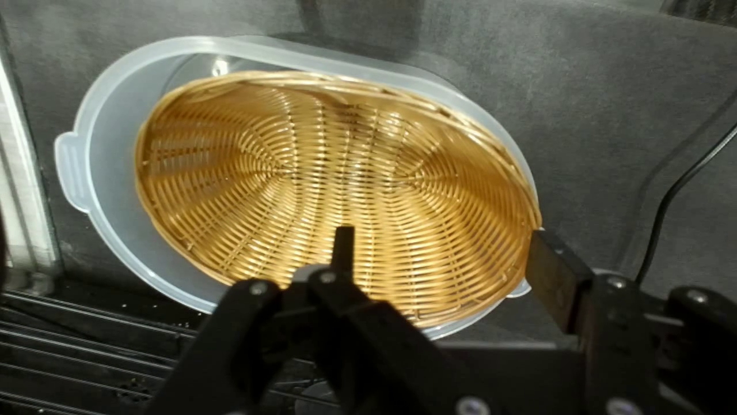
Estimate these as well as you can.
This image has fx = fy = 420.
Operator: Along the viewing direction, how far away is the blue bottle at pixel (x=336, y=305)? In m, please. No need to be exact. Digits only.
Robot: blue bottle not visible
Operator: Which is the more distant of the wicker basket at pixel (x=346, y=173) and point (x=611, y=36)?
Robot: wicker basket at pixel (x=346, y=173)
